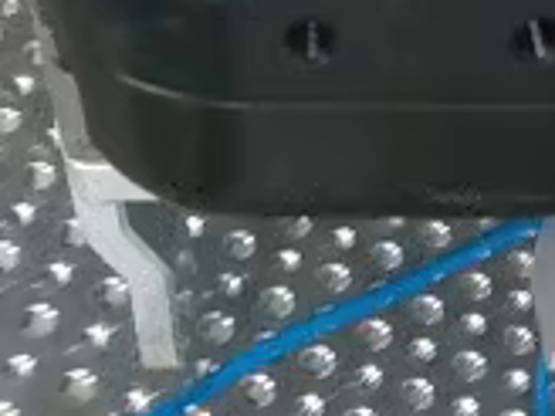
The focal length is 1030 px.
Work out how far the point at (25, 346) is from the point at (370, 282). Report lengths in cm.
9.7

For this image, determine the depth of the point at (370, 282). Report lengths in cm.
28.7

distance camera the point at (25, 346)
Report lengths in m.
0.243

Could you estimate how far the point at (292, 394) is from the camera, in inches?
10.1

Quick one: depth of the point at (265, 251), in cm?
28.2

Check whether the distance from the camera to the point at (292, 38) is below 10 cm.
yes

